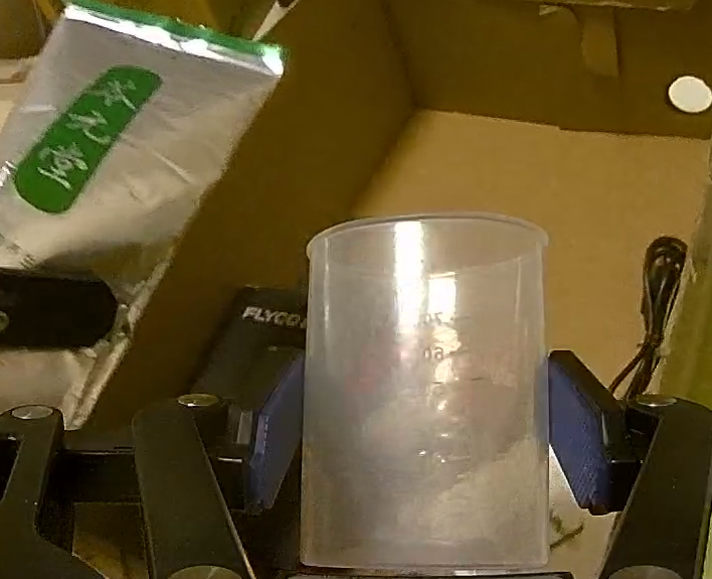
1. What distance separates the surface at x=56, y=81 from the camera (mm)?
209mm
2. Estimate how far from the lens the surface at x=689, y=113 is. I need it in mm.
376mm
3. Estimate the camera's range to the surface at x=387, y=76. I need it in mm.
439mm
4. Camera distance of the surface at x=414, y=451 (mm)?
122mm
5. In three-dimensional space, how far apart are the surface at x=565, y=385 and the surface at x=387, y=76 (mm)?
350mm
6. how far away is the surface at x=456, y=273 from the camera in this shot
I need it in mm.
132mm
